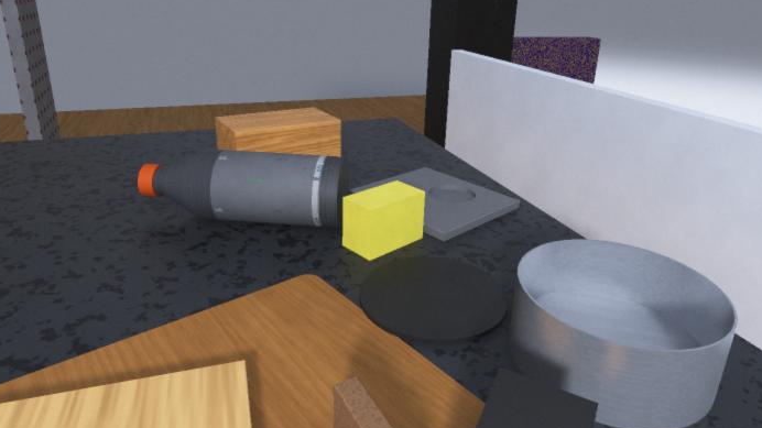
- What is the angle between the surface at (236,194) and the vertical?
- 9°.
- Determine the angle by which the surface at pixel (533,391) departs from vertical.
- 68°.
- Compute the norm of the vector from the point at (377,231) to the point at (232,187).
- 0.13 metres.
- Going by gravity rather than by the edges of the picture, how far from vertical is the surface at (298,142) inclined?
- 0°.
